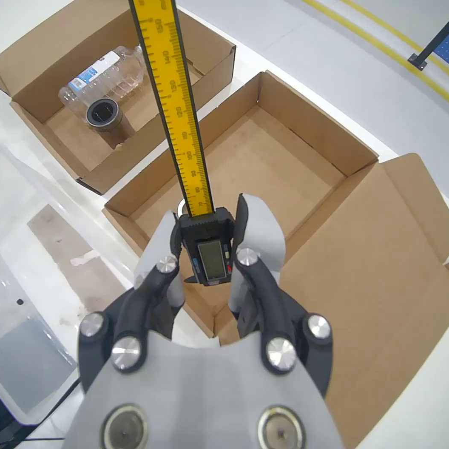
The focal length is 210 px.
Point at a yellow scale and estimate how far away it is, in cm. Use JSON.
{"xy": [156, 18], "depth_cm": 7.3}
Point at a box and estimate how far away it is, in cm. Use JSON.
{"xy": [31, 70], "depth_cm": 33.2}
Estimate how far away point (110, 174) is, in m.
0.312
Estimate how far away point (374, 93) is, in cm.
133.0
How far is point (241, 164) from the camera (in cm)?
33.8
